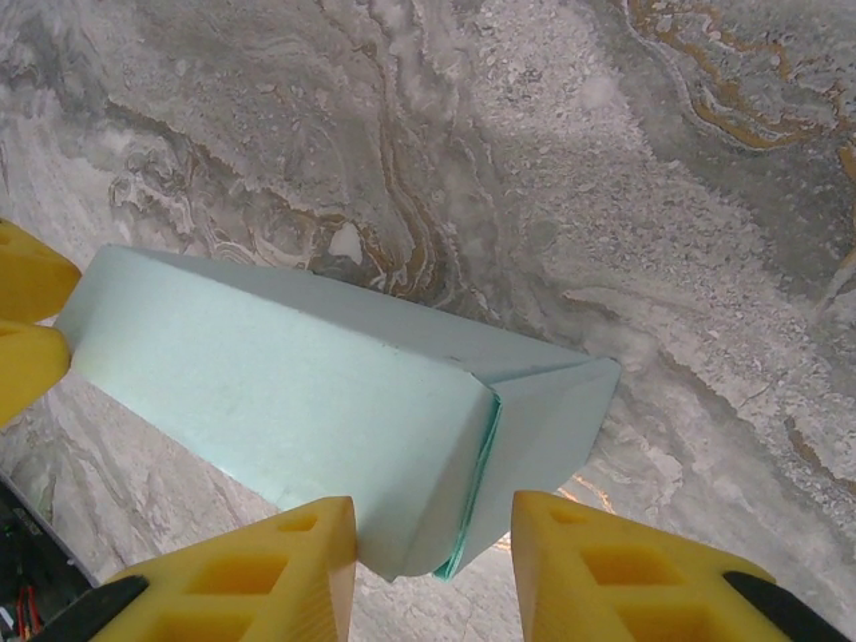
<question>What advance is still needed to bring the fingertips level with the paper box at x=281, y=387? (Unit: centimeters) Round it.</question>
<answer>3cm.</answer>
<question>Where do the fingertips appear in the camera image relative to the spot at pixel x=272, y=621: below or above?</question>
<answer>Above.</answer>
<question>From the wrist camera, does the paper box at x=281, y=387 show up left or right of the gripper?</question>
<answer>Left.</answer>
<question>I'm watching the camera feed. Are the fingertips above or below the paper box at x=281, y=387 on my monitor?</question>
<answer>Below.</answer>
